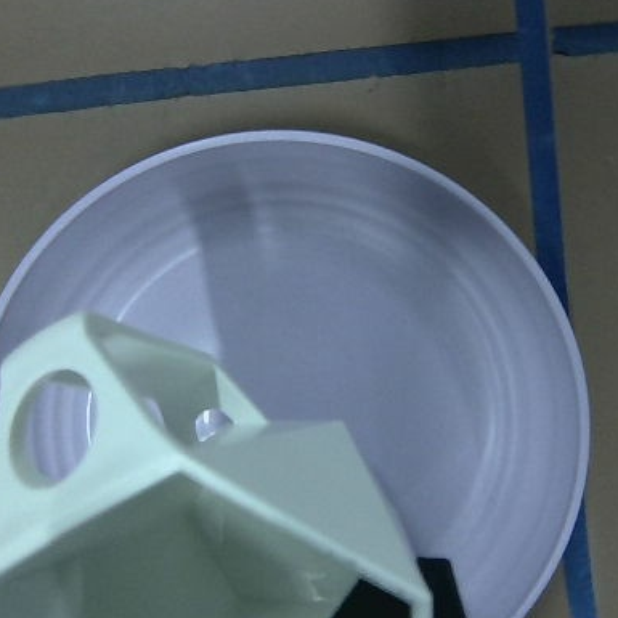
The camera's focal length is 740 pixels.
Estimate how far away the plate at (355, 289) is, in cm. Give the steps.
True span ≈ 18.9 cm
Opposite edges: (15, 274), (585, 433)
Apparent span = √((585 − 15)² + (433 − 274)²) = 592 px
Depth = focal length × true span ÷ apparent span = 740 × 18.9 ÷ 592 = 23.6 cm
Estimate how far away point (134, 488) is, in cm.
15.8
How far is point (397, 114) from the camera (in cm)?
25.0
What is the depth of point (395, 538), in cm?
15.5
